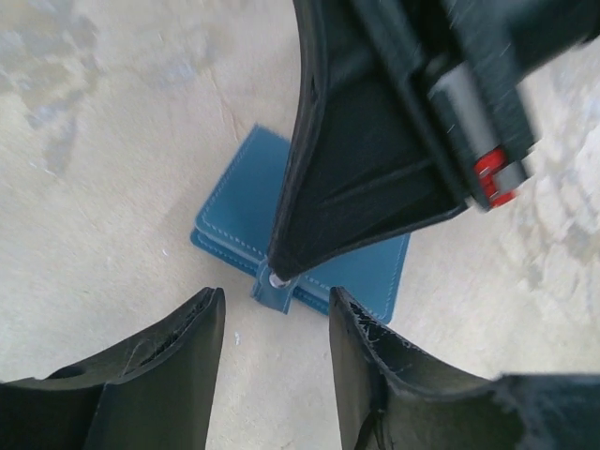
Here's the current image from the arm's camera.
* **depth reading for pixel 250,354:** 21.0 cm
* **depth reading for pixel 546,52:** 11.7 cm
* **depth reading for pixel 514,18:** 10.8 cm
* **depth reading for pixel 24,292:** 19.1 cm
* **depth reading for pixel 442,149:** 12.7 cm
